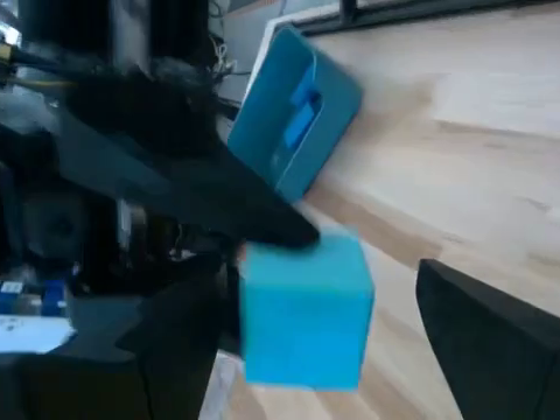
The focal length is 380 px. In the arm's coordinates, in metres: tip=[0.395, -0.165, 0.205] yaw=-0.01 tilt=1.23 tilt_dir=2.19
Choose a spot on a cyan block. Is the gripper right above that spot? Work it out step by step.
Cyan block: pixel (305, 289)
Going straight down, the gripper lands at: (324, 278)
Gap right in the image ≈ 0.014 m, ignoring height (the point only appears left of the landing spot because of the viewpoint)
Gap up in the image ≈ -0.010 m
Image right, in the arm's axes = (cos(yaw), sin(yaw)) = (cos(-0.01), sin(-0.01)) = (1.000, -0.010)
Image up, in the arm's axes = (-sin(yaw), cos(yaw)) = (0.010, 1.000)
Move = gap right × image right + gap up × image up = 0.014 × (1.000, -0.010) + (-0.010) × (0.010, 1.000) = (0.014, -0.010) m
Target = tip + move = (0.395, -0.165) + (0.014, -0.010) = (0.409, -0.175) m
Distance to move = √(0.014² + (-0.010)²) = 0.017 m
Lined up (within 0.02 m)? 0.017 < 0.02, so yes
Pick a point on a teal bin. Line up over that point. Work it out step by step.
Teal bin: pixel (302, 103)
Going straight down, the gripper lands at: (324, 278)
Gap right in the image ≈ -0.219 m
Gap up in the image ≈ 0.333 m
Image right, in the arm's axes = (cos(yaw), sin(yaw)) = (cos(-0.01), sin(-0.01)) = (1.000, -0.010)
Image up, in the arm's axes = (-sin(yaw), cos(yaw)) = (0.010, 1.000)
Move = gap right × image right + gap up × image up = -0.219 × (1.000, -0.010) + 0.333 × (0.010, 1.000) = (-0.216, 0.335) m
Target = tip + move = (0.395, -0.165) + (-0.216, 0.335) = (0.179, 0.170) m
Distance to move = √((-0.216)² + 0.335²) = 0.399 m
Lined up before the move (within 0.02 m)? 0.399 ≥ 0.02, so no
